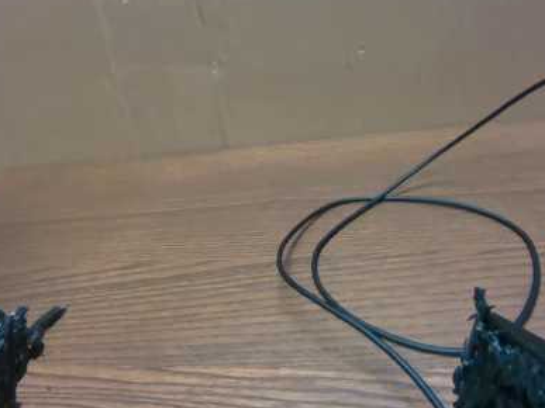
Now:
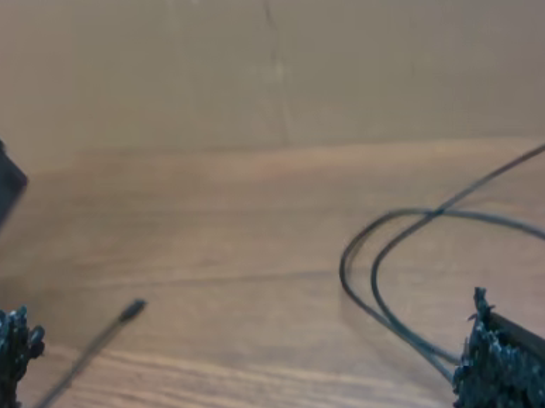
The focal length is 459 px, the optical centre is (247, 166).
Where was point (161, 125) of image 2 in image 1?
[93, 131]
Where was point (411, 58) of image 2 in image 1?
[347, 49]
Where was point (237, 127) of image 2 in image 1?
[174, 129]
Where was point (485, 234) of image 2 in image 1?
[427, 216]
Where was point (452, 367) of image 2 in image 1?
[398, 349]
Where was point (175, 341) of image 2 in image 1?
[95, 348]
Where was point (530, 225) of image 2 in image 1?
[471, 205]
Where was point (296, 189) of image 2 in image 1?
[235, 186]
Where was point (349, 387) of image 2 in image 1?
[288, 380]
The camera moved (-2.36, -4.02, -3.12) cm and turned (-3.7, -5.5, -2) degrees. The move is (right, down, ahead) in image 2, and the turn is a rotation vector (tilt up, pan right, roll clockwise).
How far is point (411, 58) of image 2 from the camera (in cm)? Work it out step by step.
Same point in image 1: (347, 49)
Lens distortion: small
Without the rotation = (347, 49) rotated by (3.7, 5.5, 2) degrees = (401, 18)
Parallax in y = 18 − 58 = -40 px
Pixels from centre = 18 − 166 = -148 px
Depth = (focal length × move down − pixels from centre × move ahead) / parallax = (459 × (-4.02) − (-148) × (-3.12)) / (-40) = (-1845.18 − 461.76) / (-40) = -2306.94 / (-40) = 57.7 cm
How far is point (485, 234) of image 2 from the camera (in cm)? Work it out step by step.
Same point in image 1: (427, 216)
Lens distortion: small
Without the rotation = (427, 216) rotated by (3.7, 5.5, 2) degrees = (477, 195)
Parallax in y = 195 − 234 = -39 px
Pixels from centre = 195 − 166 = 29 px
Depth = (focal length × move down − pixels from centre × move ahead) / parallax = (459 × (-4.02) − 29 × (-3.12)) / (-39) = (-1845.18 − (-90.48)) / (-39) = -1754.7 / (-39) = 45.0 cm
